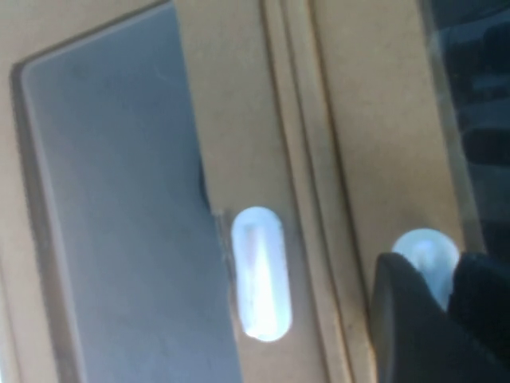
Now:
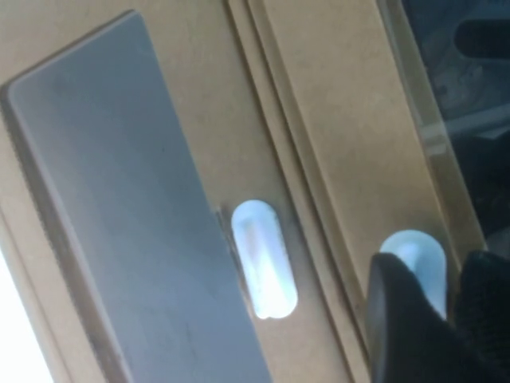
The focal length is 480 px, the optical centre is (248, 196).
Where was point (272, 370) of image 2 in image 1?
out of view
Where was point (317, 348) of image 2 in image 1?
out of view
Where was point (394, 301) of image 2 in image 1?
on the gripper
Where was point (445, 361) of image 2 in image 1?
on the gripper
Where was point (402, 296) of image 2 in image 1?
on the gripper
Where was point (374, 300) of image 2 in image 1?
on the gripper
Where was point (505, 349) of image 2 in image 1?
on the gripper
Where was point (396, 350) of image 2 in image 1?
on the gripper
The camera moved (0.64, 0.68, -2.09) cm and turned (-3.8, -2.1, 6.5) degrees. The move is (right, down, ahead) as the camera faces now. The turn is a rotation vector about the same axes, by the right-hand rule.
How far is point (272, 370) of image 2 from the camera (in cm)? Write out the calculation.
Match in image 1: out of view, so can't triangulate
Depth by eye ≈ 14.6 cm
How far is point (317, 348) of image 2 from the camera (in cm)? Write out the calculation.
Match in image 1: out of view, so can't triangulate
Depth by eye ≈ 14.0 cm
